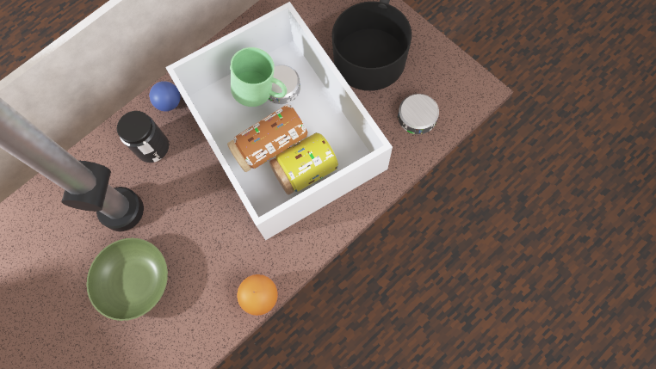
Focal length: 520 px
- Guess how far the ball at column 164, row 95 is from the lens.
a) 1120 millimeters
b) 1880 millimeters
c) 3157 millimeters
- a
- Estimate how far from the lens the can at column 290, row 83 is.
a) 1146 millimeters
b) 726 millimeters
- a
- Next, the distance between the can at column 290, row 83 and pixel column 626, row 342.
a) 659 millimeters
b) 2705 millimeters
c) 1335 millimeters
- c
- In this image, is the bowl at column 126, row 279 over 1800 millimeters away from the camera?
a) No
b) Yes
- a
